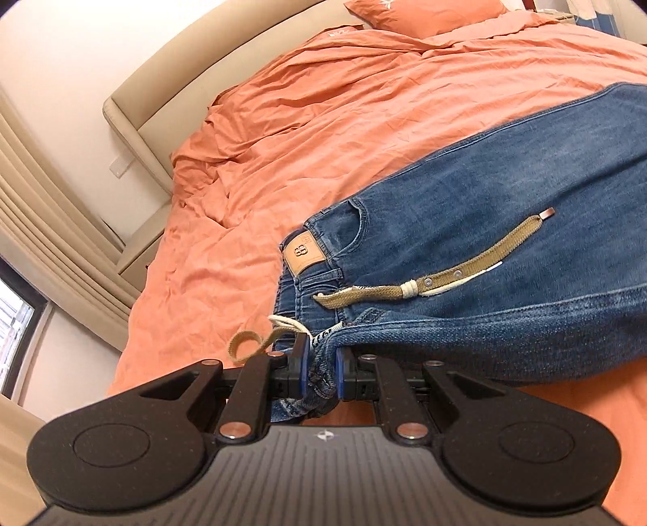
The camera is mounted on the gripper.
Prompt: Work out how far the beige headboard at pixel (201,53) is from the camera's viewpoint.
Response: 38.5 inches.

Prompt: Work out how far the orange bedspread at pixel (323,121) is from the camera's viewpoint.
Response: 28.6 inches.

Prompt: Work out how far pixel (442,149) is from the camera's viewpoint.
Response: 16.7 inches.

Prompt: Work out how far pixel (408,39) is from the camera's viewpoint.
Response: 30.2 inches.

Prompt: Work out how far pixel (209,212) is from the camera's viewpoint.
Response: 29.8 inches.

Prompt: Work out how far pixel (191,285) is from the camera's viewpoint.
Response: 21.3 inches.

